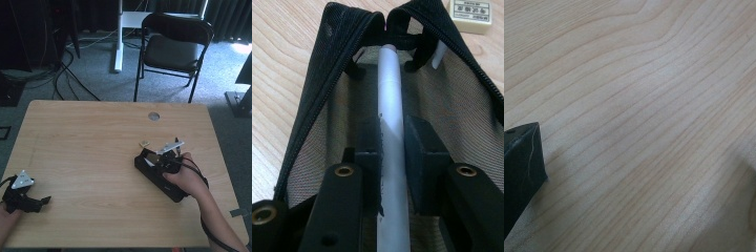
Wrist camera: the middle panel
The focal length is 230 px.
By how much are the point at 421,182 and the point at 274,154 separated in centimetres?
11.3

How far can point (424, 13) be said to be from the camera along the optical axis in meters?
0.09

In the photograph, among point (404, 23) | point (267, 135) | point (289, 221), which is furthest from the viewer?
point (267, 135)

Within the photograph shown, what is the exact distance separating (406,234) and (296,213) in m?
0.04

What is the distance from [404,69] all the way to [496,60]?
0.07m

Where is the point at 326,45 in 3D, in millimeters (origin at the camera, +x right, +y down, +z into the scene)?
(-24, -36, 102)

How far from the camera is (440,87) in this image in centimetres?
16.6

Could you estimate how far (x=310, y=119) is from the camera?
0.227ft

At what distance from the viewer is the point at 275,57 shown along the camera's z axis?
0.571 feet

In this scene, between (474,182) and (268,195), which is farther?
(268,195)

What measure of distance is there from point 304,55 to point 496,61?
0.485 ft

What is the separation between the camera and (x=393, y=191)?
8.6cm

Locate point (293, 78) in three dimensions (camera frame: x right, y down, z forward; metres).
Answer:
(-0.064, -0.036, 0.169)

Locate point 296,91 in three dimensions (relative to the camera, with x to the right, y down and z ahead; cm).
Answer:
(-6.0, -2.5, 16.6)

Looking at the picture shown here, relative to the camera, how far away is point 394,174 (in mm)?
89

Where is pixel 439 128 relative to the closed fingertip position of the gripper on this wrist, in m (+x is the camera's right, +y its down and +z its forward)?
(0.038, -0.005, 0.048)

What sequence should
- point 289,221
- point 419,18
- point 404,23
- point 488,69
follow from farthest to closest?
point 488,69 > point 404,23 > point 419,18 > point 289,221

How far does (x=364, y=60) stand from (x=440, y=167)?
0.12 metres

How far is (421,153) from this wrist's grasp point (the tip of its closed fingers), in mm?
39

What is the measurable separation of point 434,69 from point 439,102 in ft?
0.08

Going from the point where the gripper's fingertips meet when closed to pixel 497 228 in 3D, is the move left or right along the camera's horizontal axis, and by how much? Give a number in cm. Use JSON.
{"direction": "right", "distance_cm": 2.2}

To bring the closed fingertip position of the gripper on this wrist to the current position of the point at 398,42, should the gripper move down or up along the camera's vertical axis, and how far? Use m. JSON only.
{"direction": "up", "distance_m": 0.058}

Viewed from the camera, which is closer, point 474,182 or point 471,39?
point 474,182

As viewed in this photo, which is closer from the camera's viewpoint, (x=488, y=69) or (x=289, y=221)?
(x=289, y=221)

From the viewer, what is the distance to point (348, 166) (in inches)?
2.90

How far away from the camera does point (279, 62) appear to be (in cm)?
17.3

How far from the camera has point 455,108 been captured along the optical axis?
0.16 meters
